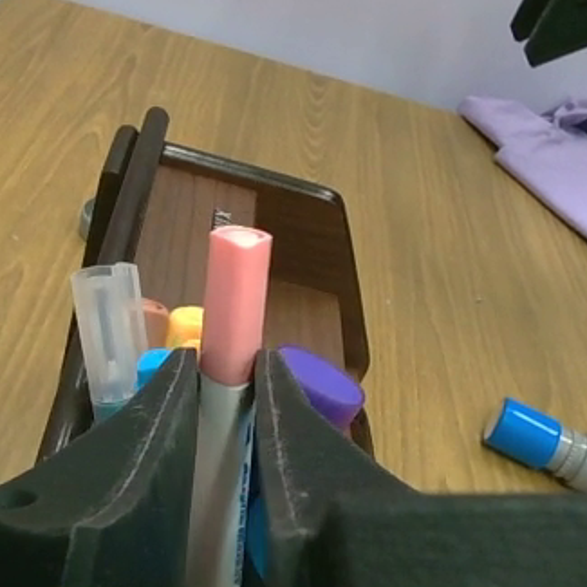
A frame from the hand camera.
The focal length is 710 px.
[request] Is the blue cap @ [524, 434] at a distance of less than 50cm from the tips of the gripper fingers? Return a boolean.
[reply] true
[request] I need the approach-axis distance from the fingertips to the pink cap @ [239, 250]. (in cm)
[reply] 1.0cm
